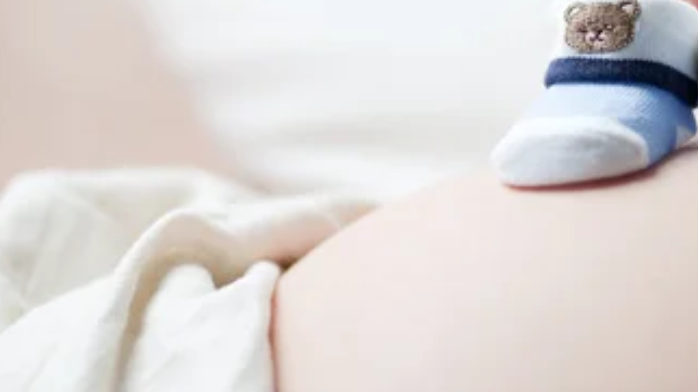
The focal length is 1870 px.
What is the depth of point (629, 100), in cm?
64.5
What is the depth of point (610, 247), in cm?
59.6
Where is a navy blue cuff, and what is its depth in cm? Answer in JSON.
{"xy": [623, 74], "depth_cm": 65.6}
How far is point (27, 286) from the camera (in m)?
0.741
